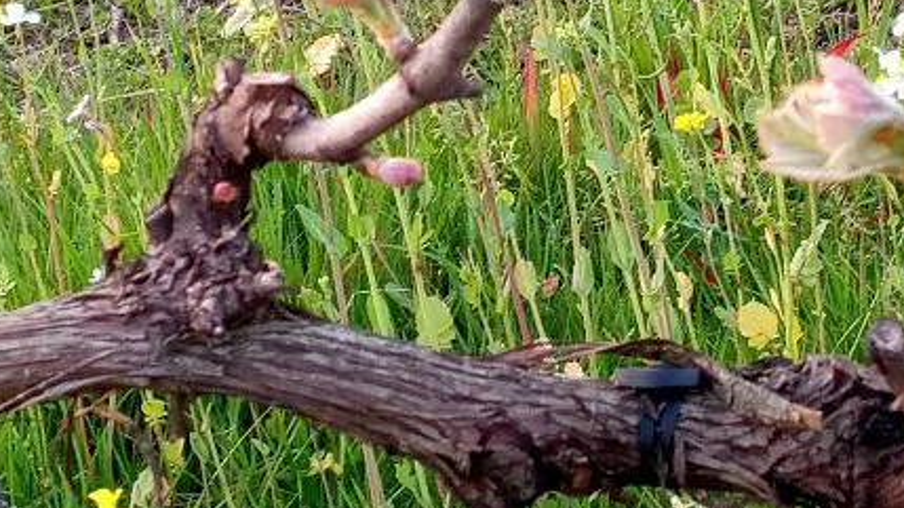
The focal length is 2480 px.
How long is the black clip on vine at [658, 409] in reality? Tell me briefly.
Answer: Probably 30 mm.
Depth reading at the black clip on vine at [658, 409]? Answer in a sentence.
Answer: It's roughly 649 mm from the lens.
